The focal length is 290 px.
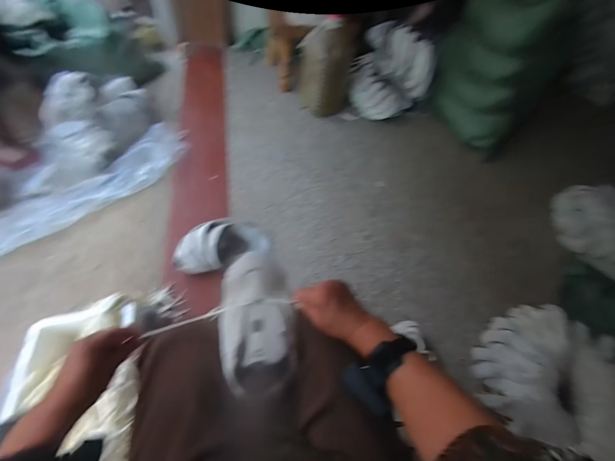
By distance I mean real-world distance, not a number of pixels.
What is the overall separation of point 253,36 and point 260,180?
1068mm

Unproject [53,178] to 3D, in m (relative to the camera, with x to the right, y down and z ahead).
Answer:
(-0.931, -0.192, 1.066)

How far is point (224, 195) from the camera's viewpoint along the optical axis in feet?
3.651

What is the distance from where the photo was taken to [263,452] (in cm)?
38.3

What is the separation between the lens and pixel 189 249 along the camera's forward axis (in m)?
0.887

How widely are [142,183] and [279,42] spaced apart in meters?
0.949

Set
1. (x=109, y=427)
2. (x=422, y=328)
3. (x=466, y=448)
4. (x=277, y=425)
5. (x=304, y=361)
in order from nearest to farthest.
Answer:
1. (x=466, y=448)
2. (x=277, y=425)
3. (x=304, y=361)
4. (x=109, y=427)
5. (x=422, y=328)

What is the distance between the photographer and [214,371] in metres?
0.435

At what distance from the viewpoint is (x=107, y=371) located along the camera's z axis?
1.265 ft

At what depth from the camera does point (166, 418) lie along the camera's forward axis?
1.270 feet

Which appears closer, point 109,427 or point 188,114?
point 109,427

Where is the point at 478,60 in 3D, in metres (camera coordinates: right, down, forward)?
(0.792, -0.787, 1.347)

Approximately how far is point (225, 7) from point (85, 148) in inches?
43.89

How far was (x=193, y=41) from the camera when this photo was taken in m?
1.693

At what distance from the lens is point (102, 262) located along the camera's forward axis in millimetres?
958

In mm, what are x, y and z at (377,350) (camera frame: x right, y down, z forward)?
(91, 155, 377)

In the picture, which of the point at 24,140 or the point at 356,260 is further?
the point at 24,140

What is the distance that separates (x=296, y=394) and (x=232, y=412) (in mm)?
92

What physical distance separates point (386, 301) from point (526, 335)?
0.374m

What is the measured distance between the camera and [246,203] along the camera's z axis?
1.071m

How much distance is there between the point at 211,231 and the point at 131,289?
1.025 ft

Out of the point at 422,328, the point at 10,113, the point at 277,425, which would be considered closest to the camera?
the point at 277,425

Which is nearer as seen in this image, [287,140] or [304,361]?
[304,361]
